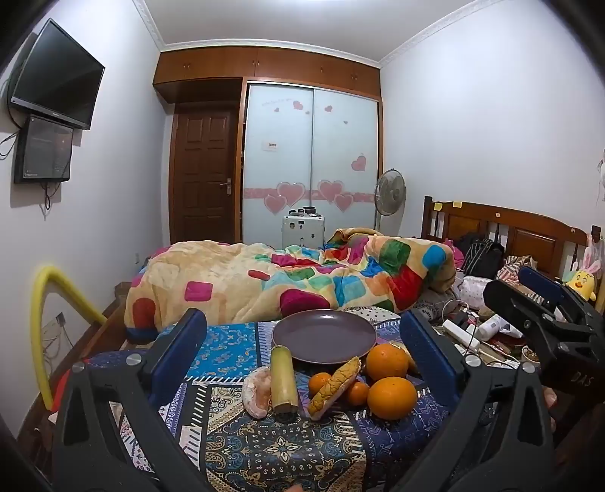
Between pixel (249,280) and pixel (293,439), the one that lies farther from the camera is pixel (249,280).
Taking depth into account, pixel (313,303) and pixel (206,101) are 288.6 cm apart.
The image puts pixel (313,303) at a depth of 66.7 cm.
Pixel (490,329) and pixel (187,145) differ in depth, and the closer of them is pixel (490,329).
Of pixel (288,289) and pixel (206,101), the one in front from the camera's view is pixel (288,289).
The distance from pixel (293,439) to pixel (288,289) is 49.3 cm.
